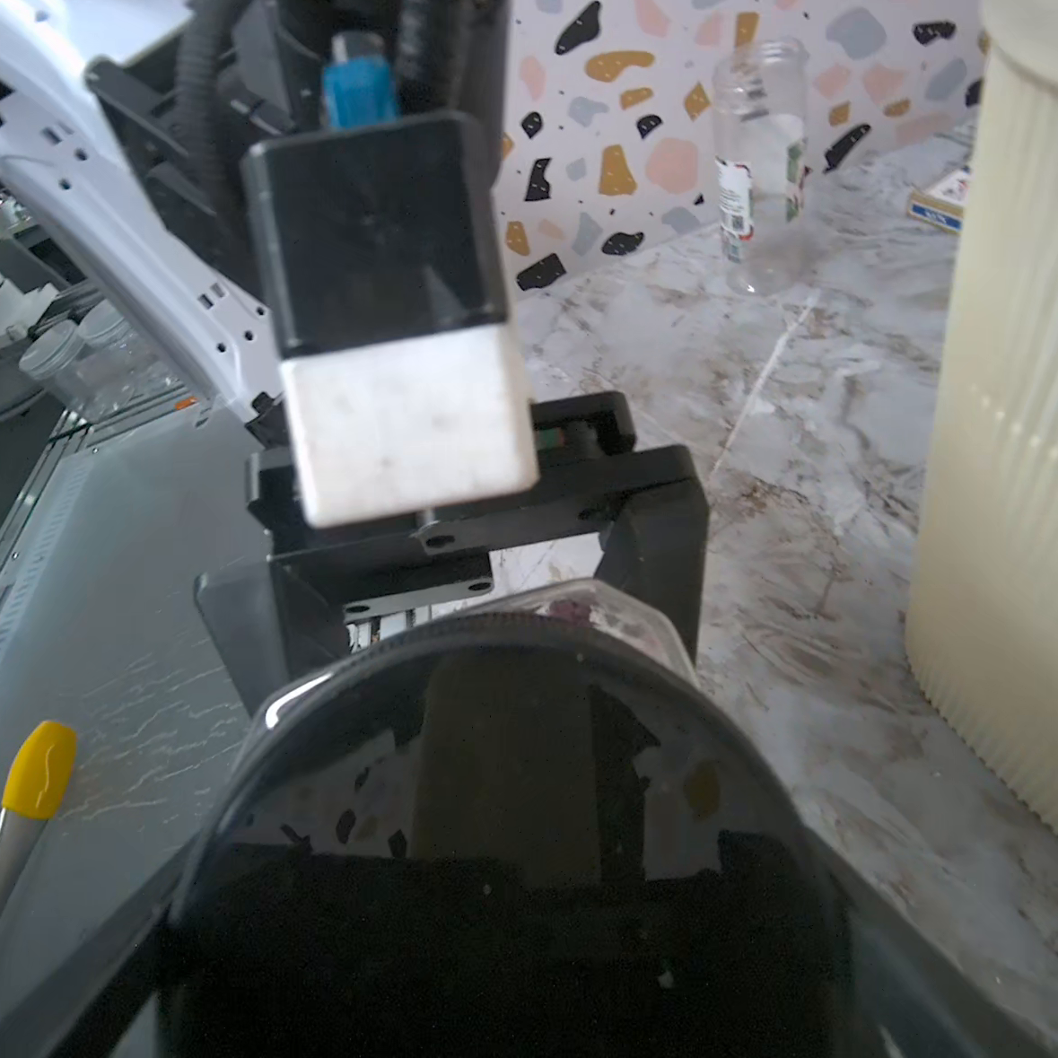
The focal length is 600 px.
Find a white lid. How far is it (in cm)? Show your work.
Location: (60, 342)
Opposite edges: (26, 373), (77, 329)
Span in the image = sqrt((77 - 26)^2 + (373 - 329)^2) = 67 px
Real span: about 8.5 cm
Depth = focal length * real span / span in the image = 600 * 8.5 / 67 = 76.1 cm
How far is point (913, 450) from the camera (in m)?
0.395
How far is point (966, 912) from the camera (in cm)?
26.2
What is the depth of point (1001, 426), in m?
0.173
